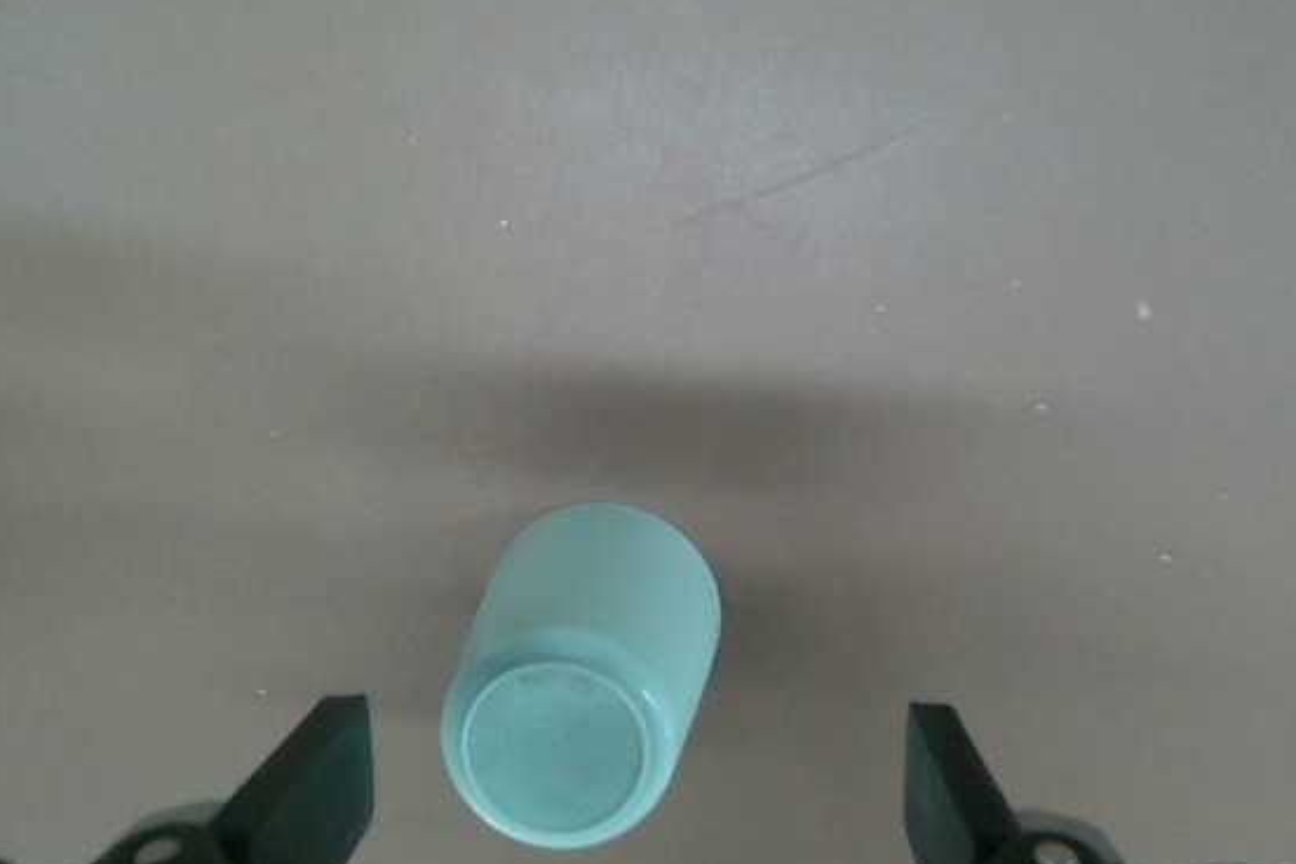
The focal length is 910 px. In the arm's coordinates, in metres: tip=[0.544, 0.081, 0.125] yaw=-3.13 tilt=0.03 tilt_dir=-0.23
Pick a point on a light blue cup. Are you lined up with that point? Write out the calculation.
Light blue cup: at (578, 682)
Spot straight below the gripper: (676, 561)
Gap right in the image ≈ -0.020 m
Gap up in the image ≈ -0.012 m
Image right, in the arm's axes = (cos(yaw), sin(yaw)) = (cos(-3.13), sin(-3.13)) = (-1.000, -0.012)
Image up, in the arm's axes = (-sin(yaw), cos(yaw)) = (0.012, -1.000)
Move = gap right × image right + gap up × image up = -0.020 × (-1.000, -0.012) + (-0.012) × (0.012, -1.000) = (0.020, 0.012) m
Goal = tip + move = (0.544, 0.081) + (0.020, 0.012) = (0.564, 0.093) m
Distance to move = √(0.020² + 0.012²) = 0.023 m
Lined up (within 0.02 m)? 0.023 ≥ 0.02, so no
